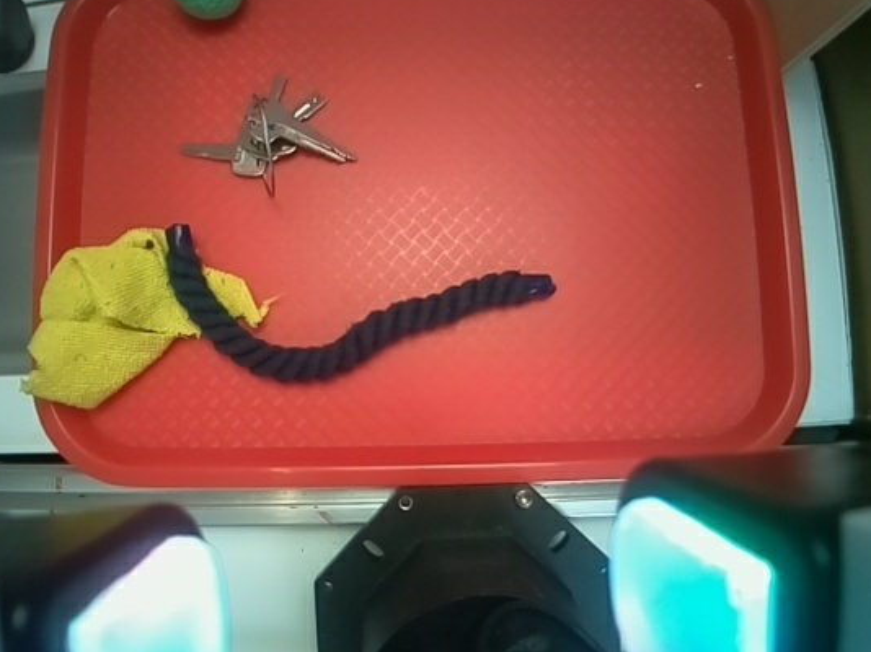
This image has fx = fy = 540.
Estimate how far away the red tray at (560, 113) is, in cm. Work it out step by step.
Actual size ≈ 41.1 cm
Edge pixels: (39, 218), (795, 218)
Size in pixels = 795 − 39 = 756 px
Distance from the camera = focal length × actual size ÷ size in pixels = 540 × 41.1 ÷ 756 = 29.4 cm
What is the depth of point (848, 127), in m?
0.298
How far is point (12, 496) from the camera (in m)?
0.276
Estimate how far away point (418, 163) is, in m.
0.296
